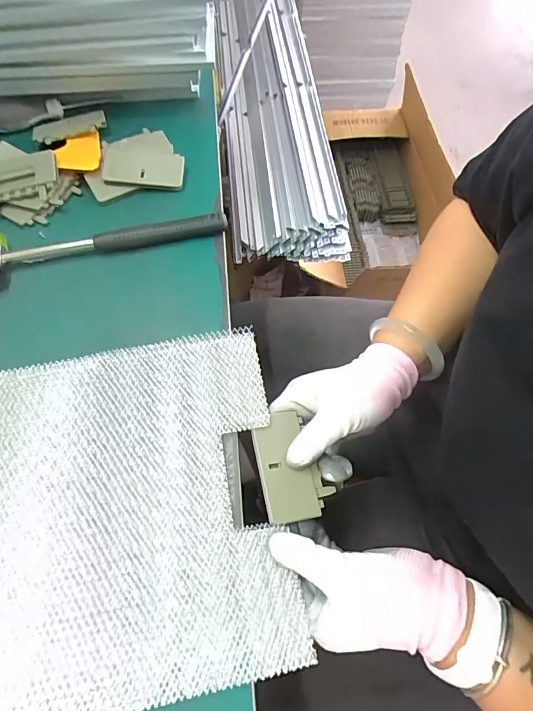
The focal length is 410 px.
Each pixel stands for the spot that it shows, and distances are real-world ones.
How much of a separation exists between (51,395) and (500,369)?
33.5 cm

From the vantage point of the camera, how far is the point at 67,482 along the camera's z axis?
0.312 metres

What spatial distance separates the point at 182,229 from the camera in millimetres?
419

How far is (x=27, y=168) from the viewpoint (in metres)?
0.437

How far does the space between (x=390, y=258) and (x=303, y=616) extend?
0.918m

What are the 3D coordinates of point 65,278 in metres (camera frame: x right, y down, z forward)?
(-0.204, -0.078, 0.421)

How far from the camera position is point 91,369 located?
35.2 centimetres

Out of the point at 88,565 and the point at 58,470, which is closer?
the point at 88,565

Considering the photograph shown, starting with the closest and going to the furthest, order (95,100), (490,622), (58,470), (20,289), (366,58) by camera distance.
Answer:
(490,622) < (58,470) < (20,289) < (95,100) < (366,58)

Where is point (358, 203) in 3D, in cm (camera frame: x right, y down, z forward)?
(24.0, -39.7, 108.4)

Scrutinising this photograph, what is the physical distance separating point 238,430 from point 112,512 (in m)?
0.110

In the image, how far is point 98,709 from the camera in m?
0.247

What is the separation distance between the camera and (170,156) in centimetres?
46.4

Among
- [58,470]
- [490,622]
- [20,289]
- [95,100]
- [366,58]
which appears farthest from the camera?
[366,58]

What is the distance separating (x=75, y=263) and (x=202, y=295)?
13.2 centimetres

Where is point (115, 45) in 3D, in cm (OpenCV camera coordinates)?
(-15.7, -32.2, 43.1)

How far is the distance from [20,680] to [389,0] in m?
1.726

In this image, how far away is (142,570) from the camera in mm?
288

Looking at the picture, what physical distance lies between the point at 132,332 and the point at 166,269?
0.083m

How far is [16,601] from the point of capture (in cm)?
27.9

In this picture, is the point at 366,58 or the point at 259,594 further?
the point at 366,58

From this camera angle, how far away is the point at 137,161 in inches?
18.13

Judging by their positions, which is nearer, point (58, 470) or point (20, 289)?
point (58, 470)
